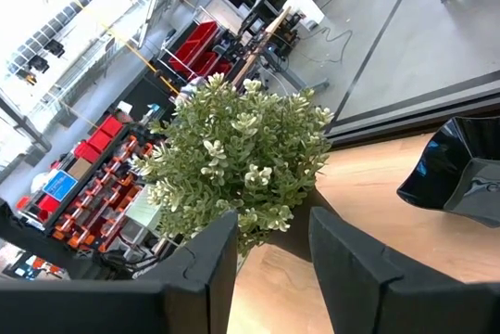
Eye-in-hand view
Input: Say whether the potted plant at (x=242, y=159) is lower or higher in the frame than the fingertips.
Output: In the frame, the potted plant at (x=242, y=159) appears higher than the fingertips.
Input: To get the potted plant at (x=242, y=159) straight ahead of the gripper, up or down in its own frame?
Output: It's down in the gripper's frame.
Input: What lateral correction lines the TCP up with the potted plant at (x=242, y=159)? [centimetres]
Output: Looks like 1.0 centimetres left.
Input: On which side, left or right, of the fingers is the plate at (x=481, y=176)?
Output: My answer: right.
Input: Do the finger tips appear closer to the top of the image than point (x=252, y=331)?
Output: Yes.
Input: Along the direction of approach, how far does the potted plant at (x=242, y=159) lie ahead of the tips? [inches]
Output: Approx. 5.4 inches.
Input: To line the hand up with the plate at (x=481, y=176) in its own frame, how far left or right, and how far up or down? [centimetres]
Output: It's 18.8 centimetres right and 3.7 centimetres down.
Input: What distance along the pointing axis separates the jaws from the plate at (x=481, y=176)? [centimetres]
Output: Around 13.3 centimetres forward.
